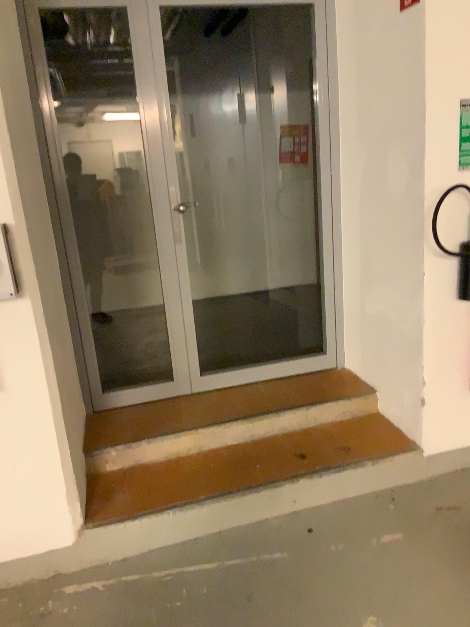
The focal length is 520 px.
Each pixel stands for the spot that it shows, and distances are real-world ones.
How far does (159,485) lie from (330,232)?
1577mm

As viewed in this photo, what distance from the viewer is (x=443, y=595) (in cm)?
184

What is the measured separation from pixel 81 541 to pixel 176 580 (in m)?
0.43

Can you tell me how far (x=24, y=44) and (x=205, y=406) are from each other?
182 cm

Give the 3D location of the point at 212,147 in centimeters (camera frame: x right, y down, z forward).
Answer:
(-19, -148, 483)

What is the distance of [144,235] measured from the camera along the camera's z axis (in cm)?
486

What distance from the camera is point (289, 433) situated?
105 inches

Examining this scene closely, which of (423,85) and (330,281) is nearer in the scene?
(423,85)

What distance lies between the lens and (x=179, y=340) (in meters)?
2.87

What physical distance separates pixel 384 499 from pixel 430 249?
1146 millimetres

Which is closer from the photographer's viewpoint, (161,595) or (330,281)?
(161,595)

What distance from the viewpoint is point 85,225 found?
462cm

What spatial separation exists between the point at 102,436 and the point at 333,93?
6.93 feet

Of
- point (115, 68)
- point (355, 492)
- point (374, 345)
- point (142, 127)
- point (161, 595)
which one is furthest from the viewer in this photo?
point (115, 68)

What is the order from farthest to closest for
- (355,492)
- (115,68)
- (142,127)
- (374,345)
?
(115,68) → (374,345) → (142,127) → (355,492)

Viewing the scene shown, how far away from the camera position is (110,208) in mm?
4730

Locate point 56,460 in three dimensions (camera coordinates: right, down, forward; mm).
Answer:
(-679, 588, 1990)

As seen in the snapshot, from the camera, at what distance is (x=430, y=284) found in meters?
2.28

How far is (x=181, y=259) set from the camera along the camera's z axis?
2.78m

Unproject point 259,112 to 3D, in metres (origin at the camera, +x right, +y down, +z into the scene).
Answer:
(0.24, -1.81, 4.86)

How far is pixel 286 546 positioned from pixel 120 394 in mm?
1239

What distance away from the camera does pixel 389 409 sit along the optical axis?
2.72 meters

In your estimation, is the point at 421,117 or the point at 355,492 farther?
the point at 355,492
